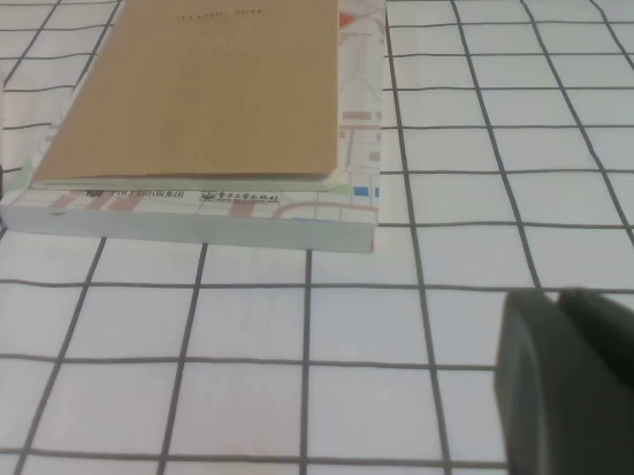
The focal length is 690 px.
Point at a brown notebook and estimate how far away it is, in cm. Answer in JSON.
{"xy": [209, 89], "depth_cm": 37.1}
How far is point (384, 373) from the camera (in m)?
0.263
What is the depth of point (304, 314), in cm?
28.5
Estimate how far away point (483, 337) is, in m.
0.274
